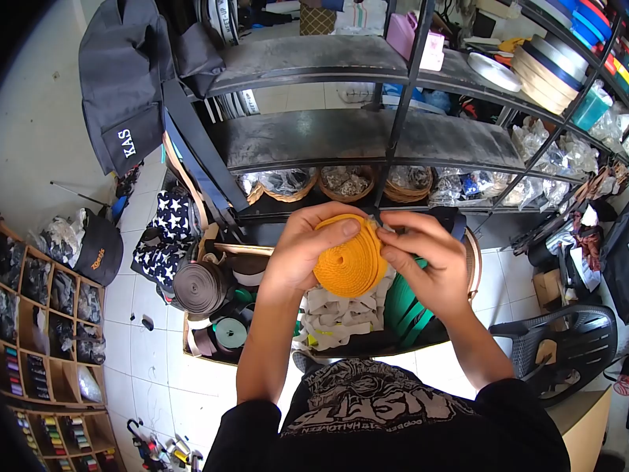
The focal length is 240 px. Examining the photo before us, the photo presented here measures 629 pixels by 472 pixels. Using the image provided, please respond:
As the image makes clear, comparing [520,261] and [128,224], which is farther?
[128,224]

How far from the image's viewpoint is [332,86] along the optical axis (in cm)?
244.1

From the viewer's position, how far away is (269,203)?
2.890ft

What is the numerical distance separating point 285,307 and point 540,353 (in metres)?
1.612

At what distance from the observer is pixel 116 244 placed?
5.647ft

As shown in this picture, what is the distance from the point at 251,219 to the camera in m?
0.895

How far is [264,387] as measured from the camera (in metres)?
0.291

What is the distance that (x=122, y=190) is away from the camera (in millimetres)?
1877

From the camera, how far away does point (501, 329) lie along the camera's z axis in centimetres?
102.4

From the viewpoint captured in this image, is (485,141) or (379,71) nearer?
(379,71)

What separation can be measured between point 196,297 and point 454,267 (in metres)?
0.616

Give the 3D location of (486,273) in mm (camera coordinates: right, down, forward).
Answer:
(1230, 267, 1399)

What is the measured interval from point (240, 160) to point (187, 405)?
152.5 cm

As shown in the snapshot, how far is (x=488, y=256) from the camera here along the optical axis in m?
1.410

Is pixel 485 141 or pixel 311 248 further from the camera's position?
pixel 485 141

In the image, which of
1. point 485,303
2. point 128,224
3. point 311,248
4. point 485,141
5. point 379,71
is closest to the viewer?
point 311,248

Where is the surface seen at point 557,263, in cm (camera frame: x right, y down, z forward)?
(183.9, 20.0, 112.6)

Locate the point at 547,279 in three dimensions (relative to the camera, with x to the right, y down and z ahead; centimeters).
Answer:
(169.2, 30.8, 112.1)

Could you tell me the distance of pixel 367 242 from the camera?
21.8 cm

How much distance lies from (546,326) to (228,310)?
176.8 cm

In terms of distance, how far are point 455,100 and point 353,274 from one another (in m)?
2.527

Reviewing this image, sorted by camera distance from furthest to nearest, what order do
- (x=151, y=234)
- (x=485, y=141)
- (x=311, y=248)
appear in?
(x=151, y=234)
(x=485, y=141)
(x=311, y=248)

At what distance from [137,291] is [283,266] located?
1.904 metres
